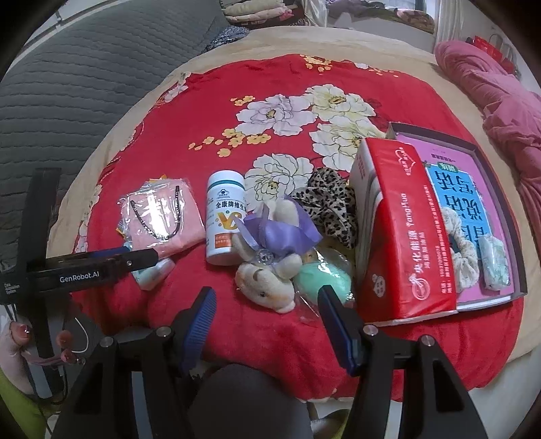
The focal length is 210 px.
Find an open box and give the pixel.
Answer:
(507, 215)

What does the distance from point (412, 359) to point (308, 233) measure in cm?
11.9

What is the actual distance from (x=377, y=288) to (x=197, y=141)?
372 millimetres

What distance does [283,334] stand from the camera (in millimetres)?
182

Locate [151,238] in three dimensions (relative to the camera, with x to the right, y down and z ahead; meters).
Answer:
(-0.132, 0.003, 0.210)

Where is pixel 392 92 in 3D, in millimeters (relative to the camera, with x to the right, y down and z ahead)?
(311, -362, 357)

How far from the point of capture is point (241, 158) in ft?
1.015

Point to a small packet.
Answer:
[495,263]

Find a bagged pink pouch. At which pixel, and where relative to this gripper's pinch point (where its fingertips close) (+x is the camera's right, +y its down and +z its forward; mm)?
(166, 215), offset (-123, -60, 96)

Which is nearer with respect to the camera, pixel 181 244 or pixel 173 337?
pixel 173 337

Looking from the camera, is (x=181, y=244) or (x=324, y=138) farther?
(x=324, y=138)

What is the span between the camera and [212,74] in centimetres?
49.4

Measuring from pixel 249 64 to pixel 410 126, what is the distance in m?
0.500

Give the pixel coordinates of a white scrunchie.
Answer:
[467, 249]

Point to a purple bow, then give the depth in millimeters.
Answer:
[271, 253], 169 millimeters

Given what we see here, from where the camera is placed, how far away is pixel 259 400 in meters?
0.157

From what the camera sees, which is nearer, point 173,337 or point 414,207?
point 173,337

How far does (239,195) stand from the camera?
0.237 metres

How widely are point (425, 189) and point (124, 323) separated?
411 millimetres

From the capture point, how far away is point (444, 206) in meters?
0.219

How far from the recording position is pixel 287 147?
30.3 centimetres

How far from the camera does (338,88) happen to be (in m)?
0.375

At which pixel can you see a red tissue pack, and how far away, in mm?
(402,229), 137 mm
